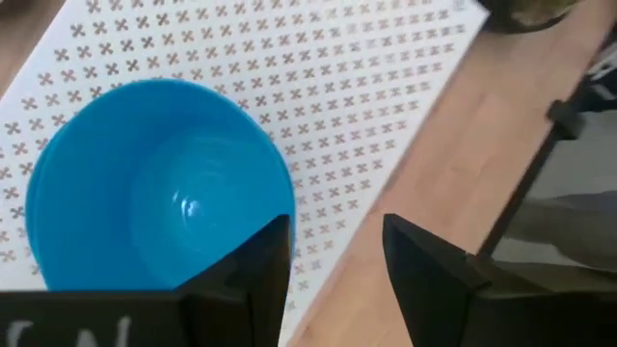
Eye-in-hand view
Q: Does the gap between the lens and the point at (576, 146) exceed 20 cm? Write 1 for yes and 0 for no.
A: 1
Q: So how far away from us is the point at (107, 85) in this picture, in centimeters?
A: about 17.8 cm
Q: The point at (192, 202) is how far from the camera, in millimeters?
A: about 181 mm
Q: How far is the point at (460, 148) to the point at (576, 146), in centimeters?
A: about 18.3 cm
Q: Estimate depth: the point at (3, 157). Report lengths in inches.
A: about 6.7 in
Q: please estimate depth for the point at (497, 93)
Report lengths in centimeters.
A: about 38.9 cm
